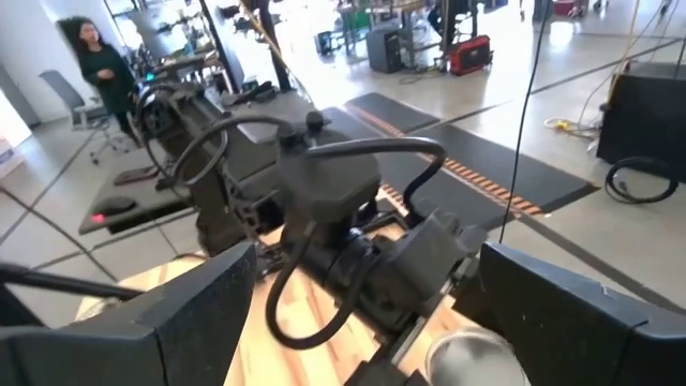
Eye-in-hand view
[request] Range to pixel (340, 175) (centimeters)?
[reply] roughly 22.3 centimeters
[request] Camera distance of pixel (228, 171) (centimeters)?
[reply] roughly 32.1 centimeters
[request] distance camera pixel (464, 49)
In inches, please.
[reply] roughly 166.3 inches
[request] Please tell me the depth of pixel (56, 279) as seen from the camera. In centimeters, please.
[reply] roughly 59.1 centimeters
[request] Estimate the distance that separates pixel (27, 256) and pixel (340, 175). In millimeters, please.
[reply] roughly 3437 millimeters
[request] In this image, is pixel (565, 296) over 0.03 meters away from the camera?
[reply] yes
